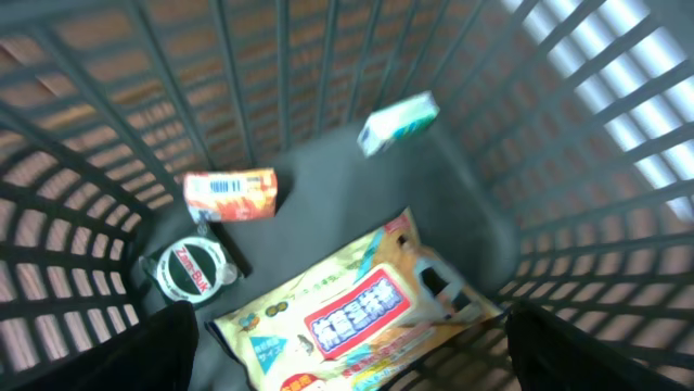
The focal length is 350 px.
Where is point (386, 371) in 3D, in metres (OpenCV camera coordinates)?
(0.028, 0.133, 0.266)

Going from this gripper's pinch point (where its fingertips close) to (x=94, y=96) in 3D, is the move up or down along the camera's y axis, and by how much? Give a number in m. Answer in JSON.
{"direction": "up", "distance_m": 0.086}

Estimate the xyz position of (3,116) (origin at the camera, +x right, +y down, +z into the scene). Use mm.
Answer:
(-164, -37, 165)

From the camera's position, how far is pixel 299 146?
36.6 cm

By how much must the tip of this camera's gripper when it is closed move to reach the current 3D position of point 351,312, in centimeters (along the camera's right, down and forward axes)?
(0.3, 6.4, 20.1)

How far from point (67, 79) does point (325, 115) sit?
0.208 meters

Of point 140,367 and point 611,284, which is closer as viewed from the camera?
point 140,367

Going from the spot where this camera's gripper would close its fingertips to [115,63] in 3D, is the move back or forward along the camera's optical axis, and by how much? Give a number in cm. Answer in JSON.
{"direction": "forward", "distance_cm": 7.9}

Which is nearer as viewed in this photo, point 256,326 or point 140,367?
point 140,367

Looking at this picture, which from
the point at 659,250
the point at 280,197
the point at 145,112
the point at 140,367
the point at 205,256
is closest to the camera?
the point at 140,367

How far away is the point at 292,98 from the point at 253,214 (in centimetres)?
11.0

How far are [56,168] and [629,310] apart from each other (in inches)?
14.31

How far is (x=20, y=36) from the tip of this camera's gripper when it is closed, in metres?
0.172

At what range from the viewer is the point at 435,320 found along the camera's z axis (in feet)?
0.934

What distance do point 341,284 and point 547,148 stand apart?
224 millimetres

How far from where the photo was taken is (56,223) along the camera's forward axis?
223mm

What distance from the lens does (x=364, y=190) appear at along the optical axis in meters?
0.374

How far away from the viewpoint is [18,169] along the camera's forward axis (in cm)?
18.8

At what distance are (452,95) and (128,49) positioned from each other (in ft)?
1.000

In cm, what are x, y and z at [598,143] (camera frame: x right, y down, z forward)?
(19.9, -4.2, 28.0)

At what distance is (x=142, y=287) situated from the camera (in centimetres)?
29.9

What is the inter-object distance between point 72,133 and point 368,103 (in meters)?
0.252

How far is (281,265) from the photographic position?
1.095 ft

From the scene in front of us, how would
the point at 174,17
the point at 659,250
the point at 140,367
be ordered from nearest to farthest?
the point at 140,367 → the point at 174,17 → the point at 659,250

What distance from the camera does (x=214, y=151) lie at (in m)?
0.287

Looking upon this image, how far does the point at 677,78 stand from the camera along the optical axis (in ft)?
0.734

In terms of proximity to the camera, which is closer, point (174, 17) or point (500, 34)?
point (174, 17)
